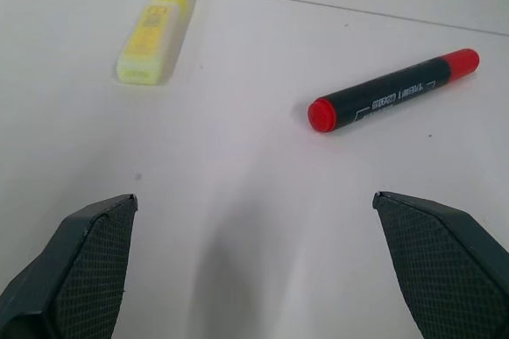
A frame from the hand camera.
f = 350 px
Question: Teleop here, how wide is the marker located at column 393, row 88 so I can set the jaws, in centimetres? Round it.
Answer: I'd say 2 centimetres.

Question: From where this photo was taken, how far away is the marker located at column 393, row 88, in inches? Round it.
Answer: Around 7 inches.

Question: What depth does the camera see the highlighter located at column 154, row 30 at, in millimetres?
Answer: It's about 216 millimetres away.

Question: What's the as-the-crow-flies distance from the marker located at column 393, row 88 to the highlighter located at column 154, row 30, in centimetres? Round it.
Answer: Roughly 15 centimetres in a straight line.

